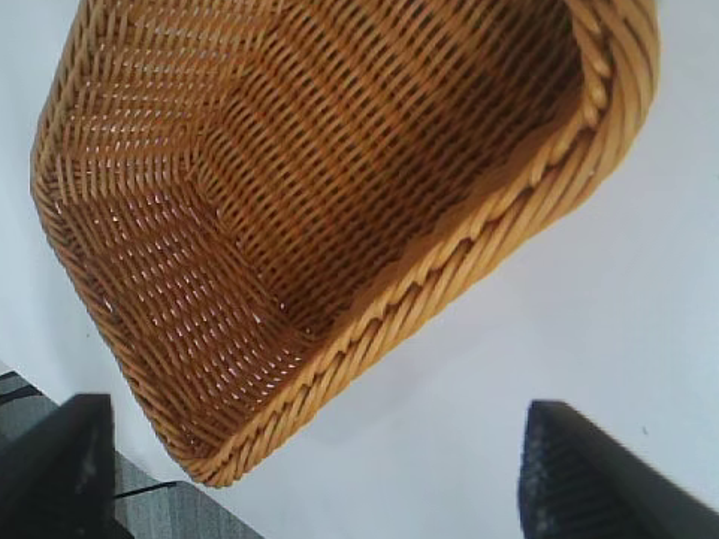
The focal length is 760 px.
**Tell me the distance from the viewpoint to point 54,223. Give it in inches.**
13.9

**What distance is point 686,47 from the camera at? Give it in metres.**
0.245

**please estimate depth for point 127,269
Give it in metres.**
0.360

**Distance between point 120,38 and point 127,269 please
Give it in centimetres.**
10.8

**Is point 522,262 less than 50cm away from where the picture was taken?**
yes

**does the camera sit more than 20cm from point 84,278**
yes

